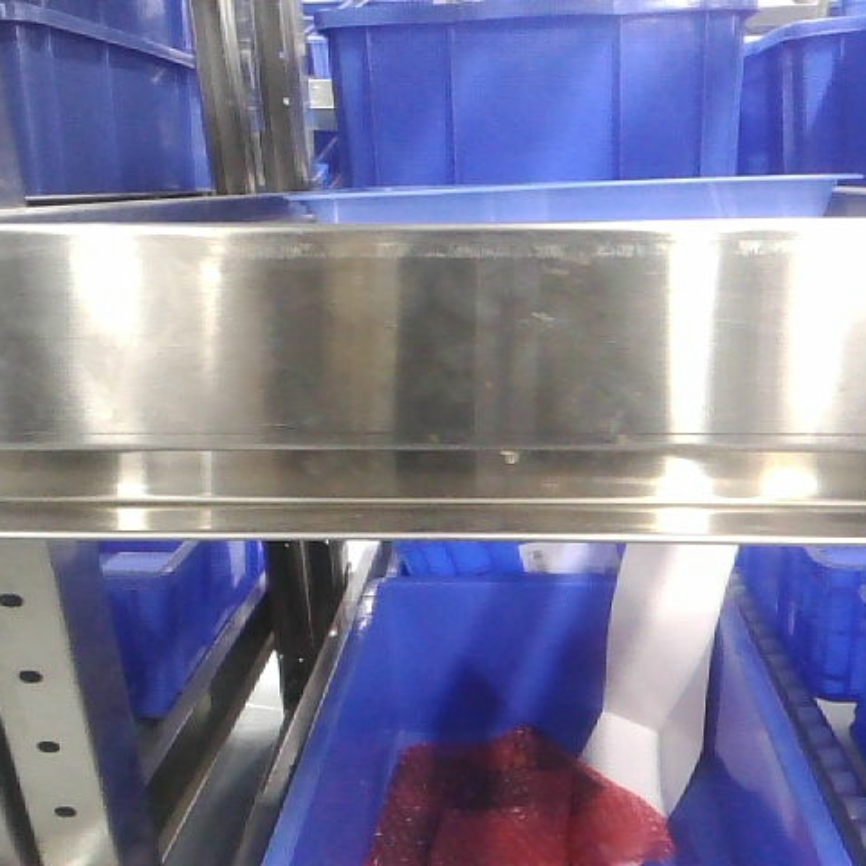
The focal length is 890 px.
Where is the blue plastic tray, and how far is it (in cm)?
(782, 195), 49.5 cm
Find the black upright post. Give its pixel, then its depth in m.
(249, 53), 0.983 m
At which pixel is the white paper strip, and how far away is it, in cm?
(670, 599), 84.2 cm
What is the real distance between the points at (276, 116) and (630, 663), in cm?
72.5
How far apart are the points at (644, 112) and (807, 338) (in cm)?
52.9
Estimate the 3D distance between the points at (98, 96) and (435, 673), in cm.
65.1
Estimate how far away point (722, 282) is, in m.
0.258
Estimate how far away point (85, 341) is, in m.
0.272
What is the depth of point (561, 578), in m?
0.919
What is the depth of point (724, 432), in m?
0.270
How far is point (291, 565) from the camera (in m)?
1.254
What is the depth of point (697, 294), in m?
0.259
